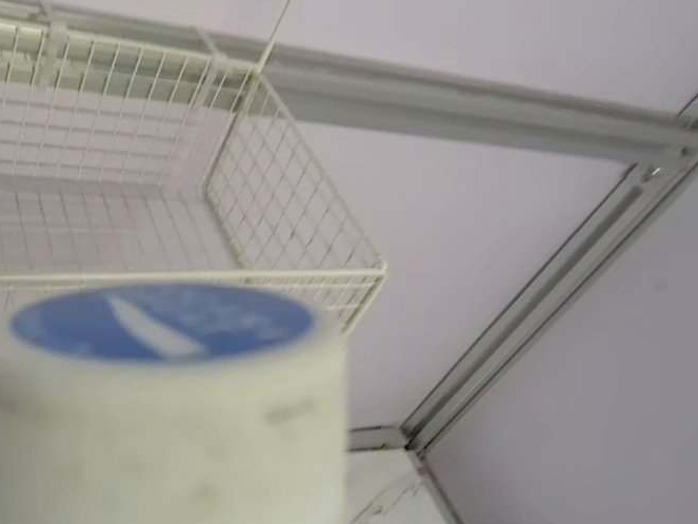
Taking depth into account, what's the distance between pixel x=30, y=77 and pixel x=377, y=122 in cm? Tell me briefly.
approx 23.8cm
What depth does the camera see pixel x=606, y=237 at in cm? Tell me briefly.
Around 75.0cm.
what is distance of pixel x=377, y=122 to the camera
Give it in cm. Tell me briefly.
The camera is 50.0cm from pixel x=377, y=122.
